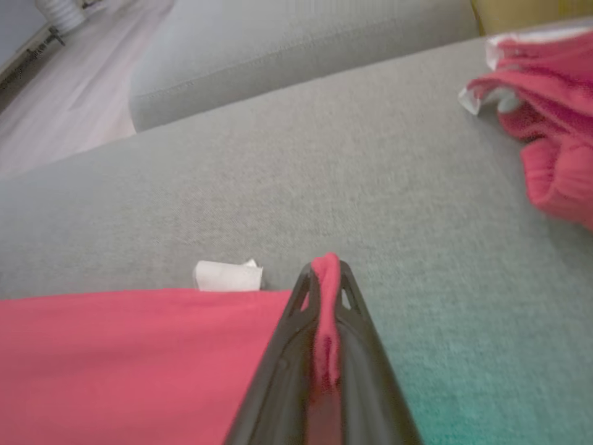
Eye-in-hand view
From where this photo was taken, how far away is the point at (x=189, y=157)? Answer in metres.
0.260 metres, roughly.
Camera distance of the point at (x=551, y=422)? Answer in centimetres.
It's about 9.1 centimetres away.
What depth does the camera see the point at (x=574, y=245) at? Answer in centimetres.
Looks like 12.2 centimetres.
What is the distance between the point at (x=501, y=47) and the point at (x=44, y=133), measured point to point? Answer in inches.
Straight line: 76.0 inches.
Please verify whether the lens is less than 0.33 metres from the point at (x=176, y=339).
Yes
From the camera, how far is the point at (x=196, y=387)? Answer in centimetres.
Maybe 12.5 centimetres.
